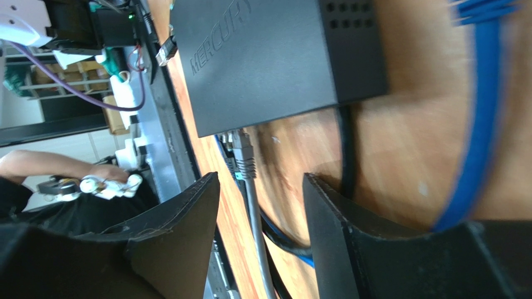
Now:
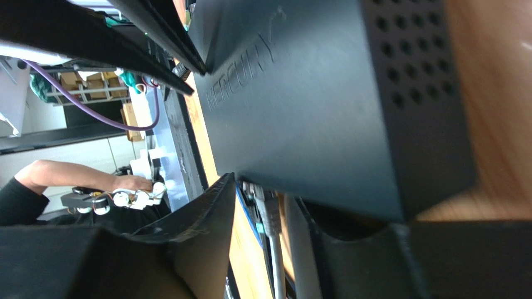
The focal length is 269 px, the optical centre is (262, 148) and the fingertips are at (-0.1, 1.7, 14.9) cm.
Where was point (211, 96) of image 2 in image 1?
[196, 61]
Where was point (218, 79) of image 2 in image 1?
[202, 42]
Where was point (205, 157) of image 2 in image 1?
[191, 132]
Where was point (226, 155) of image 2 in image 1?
[208, 114]
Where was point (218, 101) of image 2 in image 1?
[202, 62]
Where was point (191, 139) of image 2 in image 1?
[178, 118]
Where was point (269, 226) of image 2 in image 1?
[246, 171]
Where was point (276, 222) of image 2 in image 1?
[250, 167]
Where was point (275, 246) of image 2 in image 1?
[250, 188]
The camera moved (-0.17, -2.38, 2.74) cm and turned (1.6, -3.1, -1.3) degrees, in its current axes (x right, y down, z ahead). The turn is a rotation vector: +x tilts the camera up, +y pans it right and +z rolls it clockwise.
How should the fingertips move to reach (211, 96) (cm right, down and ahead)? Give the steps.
Match in image 1: (196, 61)
Lens distortion: small
Without the rotation = (196, 61) rotated by (-1.6, 3.1, 1.3) degrees = (214, 69)
Disparity in y = 69 − 96 = -27 px
Pixels from centre = 69 − 148 = -79 px
Depth = (focal length × move down − pixels from centre × move ahead) / disparity = (269 × (-2.38) − (-79) × 2.74) / (-27) = (-640.22 − (-216.46)) / (-27) = -423.76 / (-27) = 15.7 cm
Right of the camera = (x − centre x) × depth / focal length = (211 − 262) × 15.7 / 269 = -3.0 cm
Down from the camera = (y − centre y) × depth / focal length = (96 − 148) × 15.7 / 269 = -3.0 cm
Offset = (right, down, depth) − fingertips = (-3.0, -3.0, 15.7) − (-0.1, 1.7, 14.9) = (-2.9, -4.7, 0.8) cm
Between the fingers? no
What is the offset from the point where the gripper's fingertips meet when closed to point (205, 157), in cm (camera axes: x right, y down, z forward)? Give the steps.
Match in image 1: (191, 132)
Lens distortion: small
Without the rotation = (191, 132) rotated by (-1.6, 3.1, 1.3) degrees = (207, 138)
Disparity in y = 138 − 157 = -19 px
Pixels from centre = 138 − 148 = -10 px
Depth = (focal length × move down − pixels from centre × move ahead) / disparity = (269 × (-2.38) − (-10) × 2.74) / (-19) = (-640.22 − (-27.4)) / (-19) = -612.82 / (-19) = 32.3 cm
Right of the camera = (x − centre x) × depth / focal length = (205 − 262) × 32.3 / 269 = -6.8 cm
Down from the camera = (y − centre y) × depth / focal length = (157 − 148) × 32.3 / 269 = 1.1 cm
Offset = (right, down, depth) − fingertips = (-6.8, 1.1, 32.3) − (-0.1, 1.7, 14.9) = (-6.7, -0.6, 17.4) cm
Between the fingers? no
